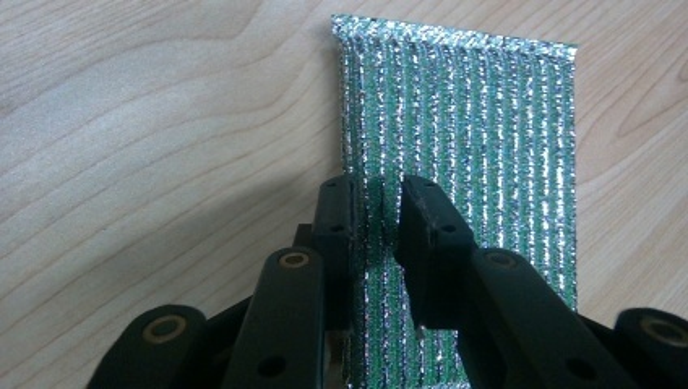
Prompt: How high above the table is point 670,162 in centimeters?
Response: Its height is 0.0cm.

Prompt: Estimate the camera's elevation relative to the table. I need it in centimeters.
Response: It's 11.9cm up.

